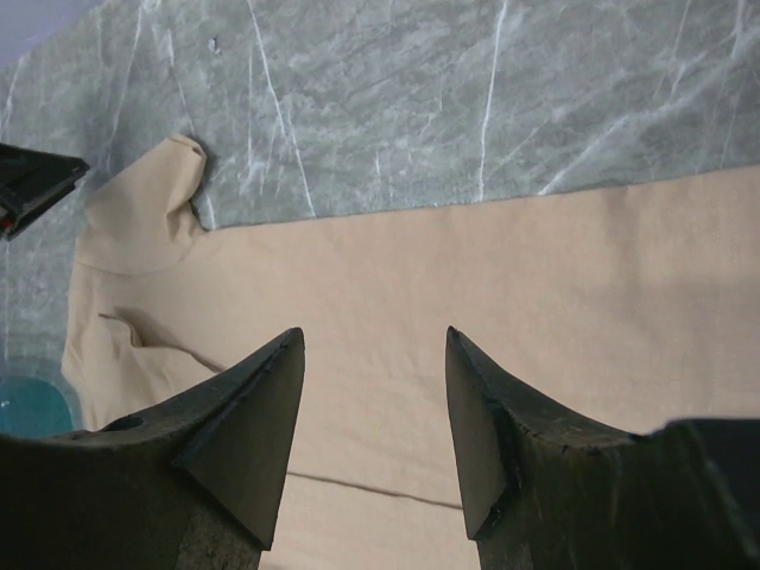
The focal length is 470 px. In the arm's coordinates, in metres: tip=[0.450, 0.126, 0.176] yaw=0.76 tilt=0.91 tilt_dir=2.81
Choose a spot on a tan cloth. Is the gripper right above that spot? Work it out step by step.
Tan cloth: pixel (613, 297)
Where the gripper would land: (516, 291)
Gap right in the image ~ 0.054 m
Gap up in the image ~ 0.000 m
Image right, in the arm's axes = (cos(yaw), sin(yaw)) = (cos(0.76), sin(0.76)) = (0.725, 0.689)
Image up, in the arm's axes = (-sin(yaw), cos(yaw)) = (-0.689, 0.725)
Move = gap right * image right + gap up * image up = 0.054 * (0.725, 0.689) + 0.000 * (-0.689, 0.725) = (0.039, 0.037) m
New position = tip + move = (0.450, 0.126) + (0.039, 0.037) = (0.489, 0.163) m
Length of the move = sqrt(0.039**2 + 0.037**2) = 0.054 m
Lined up (within 0.02 m)? 0.054 >= 0.02, so no
